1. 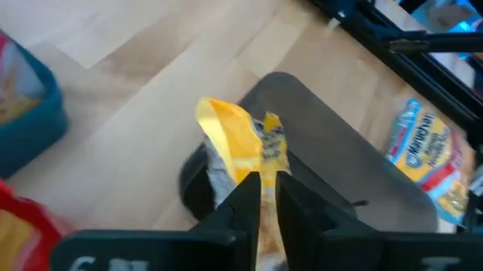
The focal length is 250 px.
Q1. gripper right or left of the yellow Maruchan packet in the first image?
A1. Left

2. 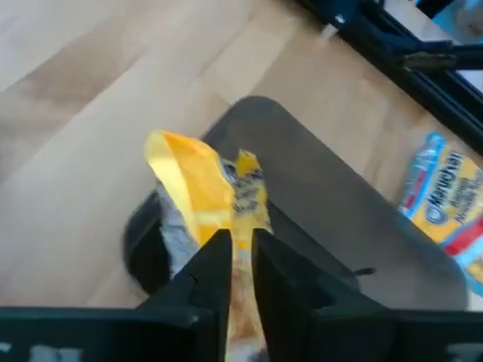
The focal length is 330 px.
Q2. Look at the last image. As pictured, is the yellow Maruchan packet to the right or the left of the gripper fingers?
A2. Right

